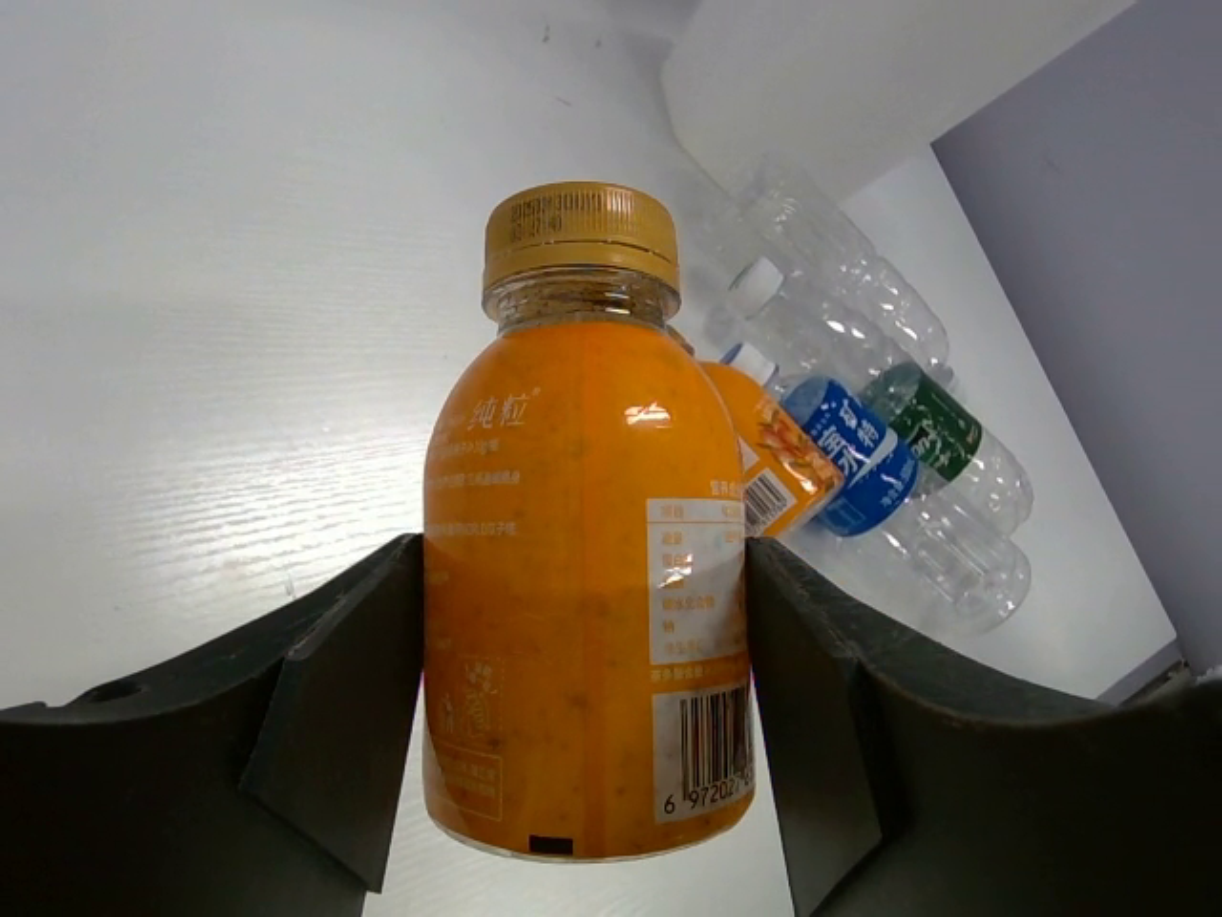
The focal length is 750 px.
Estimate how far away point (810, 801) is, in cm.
9.9
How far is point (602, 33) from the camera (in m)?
0.499
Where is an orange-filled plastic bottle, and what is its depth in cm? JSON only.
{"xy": [587, 677], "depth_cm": 11.2}
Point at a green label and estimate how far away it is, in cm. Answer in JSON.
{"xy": [936, 425], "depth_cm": 42.4}
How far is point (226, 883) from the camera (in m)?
0.074
